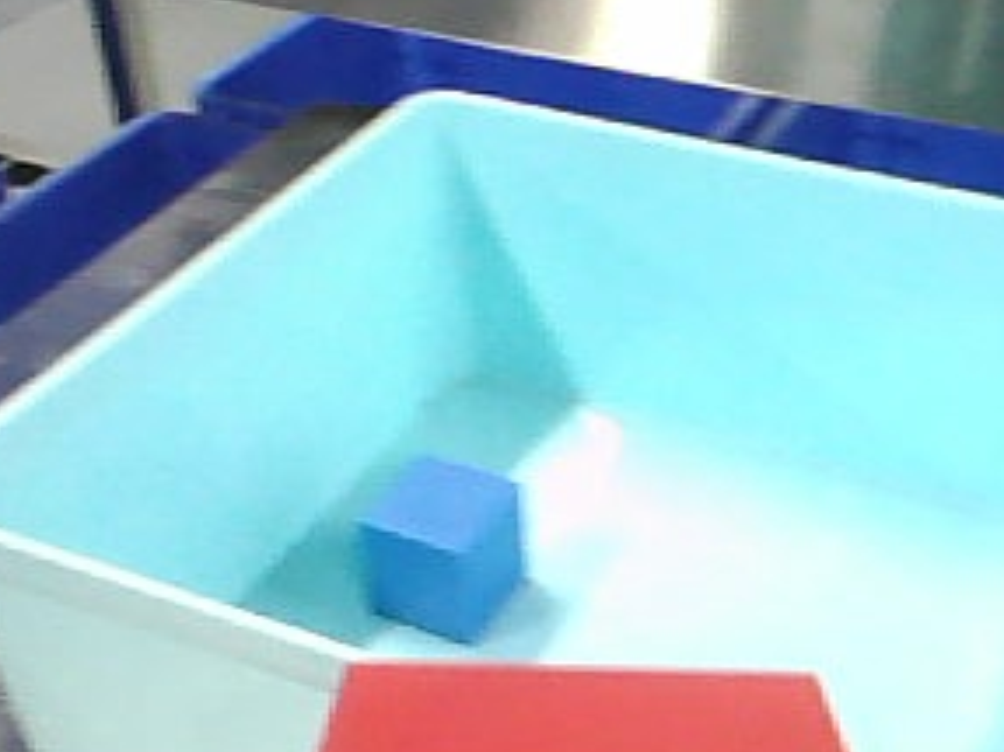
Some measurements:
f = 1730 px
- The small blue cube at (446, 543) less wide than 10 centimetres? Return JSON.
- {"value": true}
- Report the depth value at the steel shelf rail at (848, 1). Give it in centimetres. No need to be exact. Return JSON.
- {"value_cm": 65}
